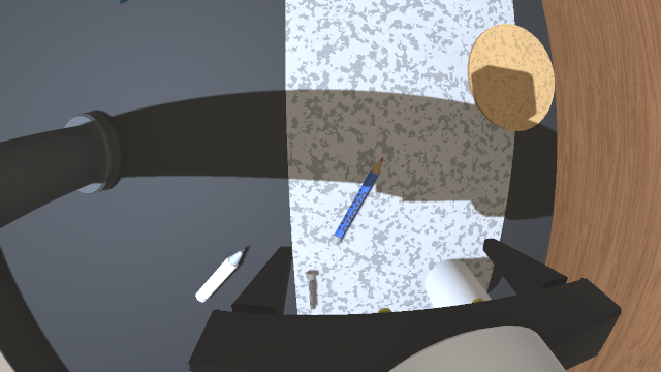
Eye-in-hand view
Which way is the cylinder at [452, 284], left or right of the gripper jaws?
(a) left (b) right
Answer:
(b)
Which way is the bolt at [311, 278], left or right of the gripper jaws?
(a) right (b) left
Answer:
(b)
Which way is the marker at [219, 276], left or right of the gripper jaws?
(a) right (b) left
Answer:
(b)
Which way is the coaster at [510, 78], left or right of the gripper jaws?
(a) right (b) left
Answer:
(a)
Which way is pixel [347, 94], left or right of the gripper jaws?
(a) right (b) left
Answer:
(b)
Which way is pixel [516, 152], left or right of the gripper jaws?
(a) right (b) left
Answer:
(a)
